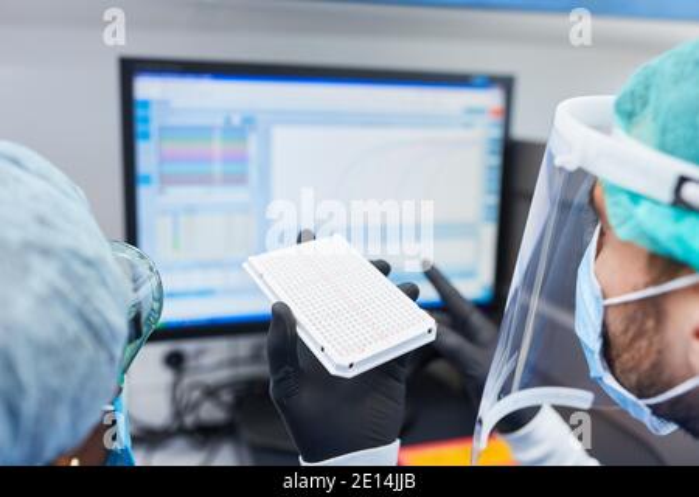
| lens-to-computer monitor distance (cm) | 129 |
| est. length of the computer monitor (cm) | 53 |
